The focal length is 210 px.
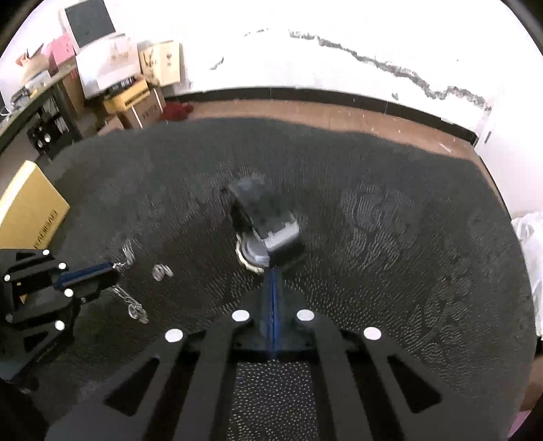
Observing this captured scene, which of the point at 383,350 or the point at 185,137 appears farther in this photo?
the point at 185,137

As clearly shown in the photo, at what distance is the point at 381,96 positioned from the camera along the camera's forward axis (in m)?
1.072

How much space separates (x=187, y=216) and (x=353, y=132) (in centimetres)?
23.5

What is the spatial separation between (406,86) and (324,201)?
1.389 meters

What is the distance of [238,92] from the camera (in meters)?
1.310

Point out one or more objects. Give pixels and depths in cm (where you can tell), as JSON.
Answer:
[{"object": "chain", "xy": [127, 253]}, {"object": "yellow cardboard box", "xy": [25, 210]}, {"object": "dark textured mat", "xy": [391, 220], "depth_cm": 17.3}, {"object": "grey jewelry box", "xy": [267, 220]}, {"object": "monitor", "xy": [87, 26]}]

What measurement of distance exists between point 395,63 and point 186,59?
140.9cm

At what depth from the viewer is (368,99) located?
111.5cm

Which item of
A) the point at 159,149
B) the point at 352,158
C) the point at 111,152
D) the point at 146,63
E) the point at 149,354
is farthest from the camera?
the point at 146,63

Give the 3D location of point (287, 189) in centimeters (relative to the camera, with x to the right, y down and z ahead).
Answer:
(1.6, -3.0, 20.3)

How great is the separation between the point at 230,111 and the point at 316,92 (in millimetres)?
586

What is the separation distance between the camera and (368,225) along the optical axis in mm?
172

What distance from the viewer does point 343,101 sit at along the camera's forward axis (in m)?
1.186

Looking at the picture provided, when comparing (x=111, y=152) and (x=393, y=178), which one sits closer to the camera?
(x=393, y=178)

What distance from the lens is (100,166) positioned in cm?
28.1

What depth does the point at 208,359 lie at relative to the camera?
56 millimetres

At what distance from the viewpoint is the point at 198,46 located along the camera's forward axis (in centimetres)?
102.8

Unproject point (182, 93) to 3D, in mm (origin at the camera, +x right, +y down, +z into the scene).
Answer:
(-708, -1018, 1364)
